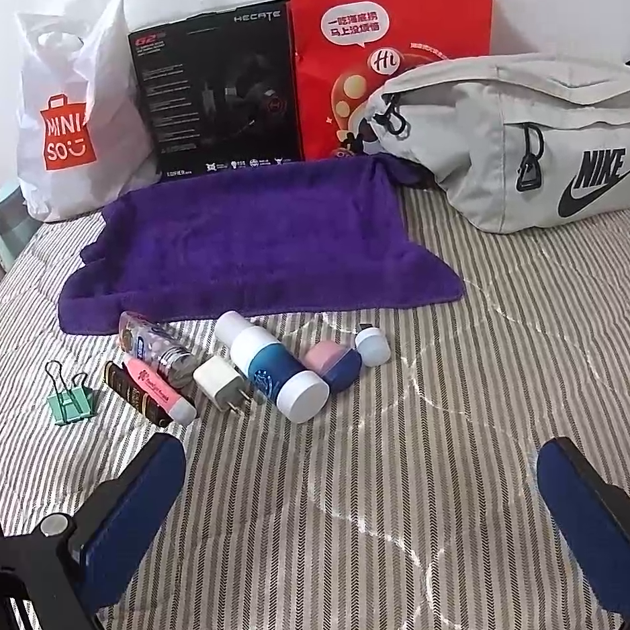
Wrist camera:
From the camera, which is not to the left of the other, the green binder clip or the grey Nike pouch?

the grey Nike pouch

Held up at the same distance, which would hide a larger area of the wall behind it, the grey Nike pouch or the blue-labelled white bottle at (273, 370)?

the grey Nike pouch

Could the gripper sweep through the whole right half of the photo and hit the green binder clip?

no

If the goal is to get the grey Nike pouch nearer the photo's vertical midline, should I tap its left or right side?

right

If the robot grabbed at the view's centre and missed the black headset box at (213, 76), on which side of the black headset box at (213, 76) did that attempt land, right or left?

right

